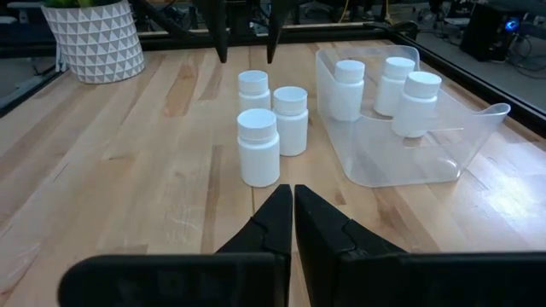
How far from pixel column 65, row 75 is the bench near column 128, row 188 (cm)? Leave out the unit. 42.8
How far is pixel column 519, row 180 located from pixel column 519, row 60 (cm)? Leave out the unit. 382.4
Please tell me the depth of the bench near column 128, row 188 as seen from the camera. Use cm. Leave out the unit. 28.4
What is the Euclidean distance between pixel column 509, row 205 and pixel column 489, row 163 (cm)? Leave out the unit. 6.3
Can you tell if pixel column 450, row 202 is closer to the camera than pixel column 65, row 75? yes
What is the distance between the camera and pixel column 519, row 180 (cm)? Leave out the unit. 27.9
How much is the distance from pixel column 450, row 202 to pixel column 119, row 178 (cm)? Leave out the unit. 33.3
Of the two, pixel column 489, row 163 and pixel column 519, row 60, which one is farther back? pixel column 519, row 60
